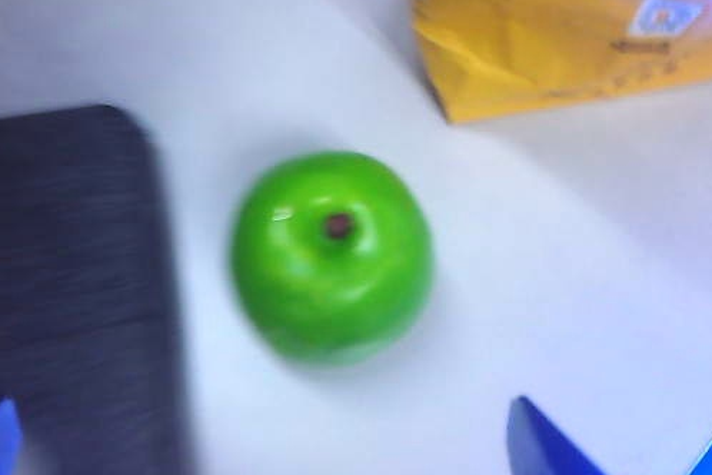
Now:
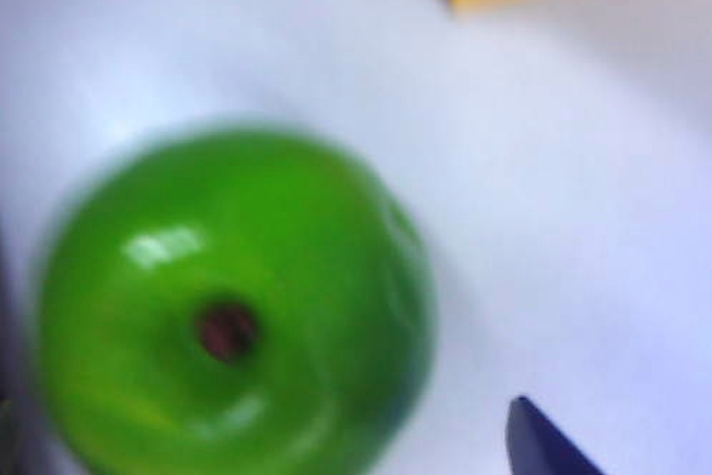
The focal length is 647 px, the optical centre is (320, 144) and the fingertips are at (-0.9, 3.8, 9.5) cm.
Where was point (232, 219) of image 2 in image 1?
[343, 179]
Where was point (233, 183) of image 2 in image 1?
[342, 165]
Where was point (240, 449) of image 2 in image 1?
[344, 277]
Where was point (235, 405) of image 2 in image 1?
[342, 256]
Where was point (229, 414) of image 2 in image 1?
[340, 260]
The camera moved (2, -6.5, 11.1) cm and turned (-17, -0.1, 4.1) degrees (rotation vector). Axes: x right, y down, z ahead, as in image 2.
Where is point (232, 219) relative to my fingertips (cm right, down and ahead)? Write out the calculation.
Same point in image 1: (343, 179)
Lens distortion: small
Corrected for the turn = (343, 179) rotated by (17, 0.1, -4.1) degrees = (340, -18)
Parallax in y = -18 - 219 = -237 px
Pixels from centre = -18 - 144 = -162 px
Depth = (focal length × move down - pixels from centre × move ahead) / parallax = (647 × (-6.5) - (-162) × 11.1) / (-237) = (-4205.5 - (-1798.2)) / (-237) = -2407.3 / (-237) = 10.2 cm
Right of the camera = (x - centre x) × depth / focal length = (232 - 320) × 10.2 / 647 = -1.4 cm
Down from the camera = (y - centre y) × depth / focal length = (219 - 144) × 10.2 / 647 = 1.2 cm
From the fingertips = (right, down, depth) - fingertips = (-1.4, 1.2, 10.2) - (-0.9, 3.8, 9.5) = (-0.5, -2.6, 0.7) cm
Would closing now pinch that exact spot? no
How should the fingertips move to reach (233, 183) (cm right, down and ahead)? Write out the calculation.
Same point in image 1: (342, 165)
Lens distortion: small
Corrected for the turn = (342, 165) rotated by (17, 0.1, -4.1) degrees = (338, -33)
Parallax in y = -33 - 183 = -216 px
Pixels from centre = -33 - 144 = -177 px
Depth = (focal length × move down - pixels from centre × move ahead) / parallax = (647 × (-6.5) - (-177) × 11.1) / (-216) = (-4205.5 - (-1964.7)) / (-216) = -2240.8 / (-216) = 10.4 cm
Right of the camera = (x - centre x) × depth / focal length = (233 - 320) × 10.4 / 647 = -1.4 cm
Down from the camera = (y - centre y) × depth / focal length = (183 - 144) × 10.4 / 647 = 0.6 cm
From the fingertips = (right, down, depth) - fingertips = (-1.4, 0.6, 10.4) - (-0.9, 3.8, 9.5) = (-0.5, -3.2, 0.9) cm
Would closing now pinch that exact spot? no
